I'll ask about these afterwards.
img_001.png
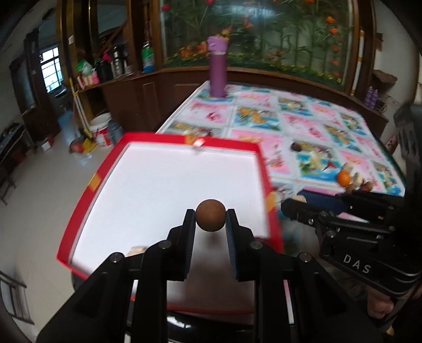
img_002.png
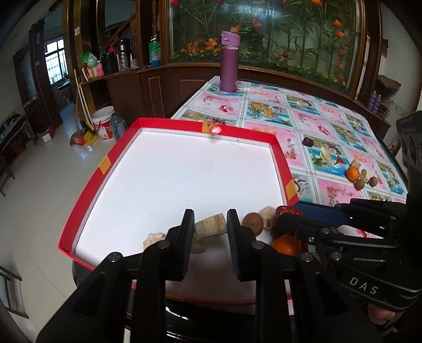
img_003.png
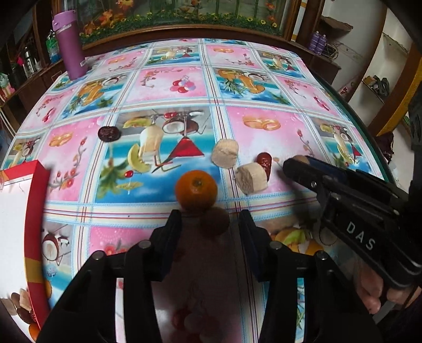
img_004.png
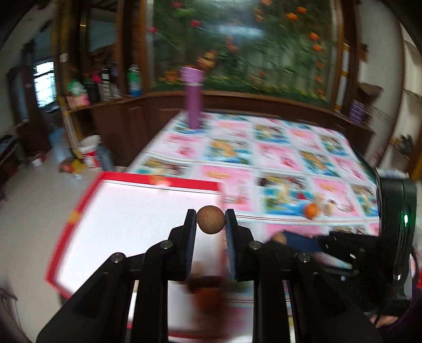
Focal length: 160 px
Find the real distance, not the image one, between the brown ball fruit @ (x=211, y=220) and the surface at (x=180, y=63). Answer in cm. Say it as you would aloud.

One hundred forty-five centimetres.

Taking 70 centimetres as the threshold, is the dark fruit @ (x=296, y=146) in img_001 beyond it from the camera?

No.

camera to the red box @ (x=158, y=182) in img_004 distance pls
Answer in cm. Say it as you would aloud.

Thirty centimetres.

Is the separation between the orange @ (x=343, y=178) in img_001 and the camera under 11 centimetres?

No.

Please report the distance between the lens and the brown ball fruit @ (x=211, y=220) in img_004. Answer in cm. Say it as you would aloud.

Eleven centimetres.

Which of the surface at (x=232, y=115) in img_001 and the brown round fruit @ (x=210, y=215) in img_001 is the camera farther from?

The surface at (x=232, y=115) in img_001.

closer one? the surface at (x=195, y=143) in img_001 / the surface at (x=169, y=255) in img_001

The surface at (x=169, y=255) in img_001.

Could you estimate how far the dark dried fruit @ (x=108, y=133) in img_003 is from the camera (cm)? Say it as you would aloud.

Fifteen centimetres.

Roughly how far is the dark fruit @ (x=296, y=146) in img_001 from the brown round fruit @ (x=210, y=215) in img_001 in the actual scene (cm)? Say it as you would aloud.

Twenty-eight centimetres.

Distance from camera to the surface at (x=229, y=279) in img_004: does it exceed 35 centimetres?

No.

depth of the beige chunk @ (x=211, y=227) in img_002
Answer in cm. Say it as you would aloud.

Ten centimetres.

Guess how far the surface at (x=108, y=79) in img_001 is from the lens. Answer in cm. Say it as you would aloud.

One hundred seventeen centimetres.

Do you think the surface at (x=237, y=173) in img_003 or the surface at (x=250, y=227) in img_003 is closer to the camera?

The surface at (x=250, y=227) in img_003.

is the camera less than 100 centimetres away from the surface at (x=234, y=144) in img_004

Yes.

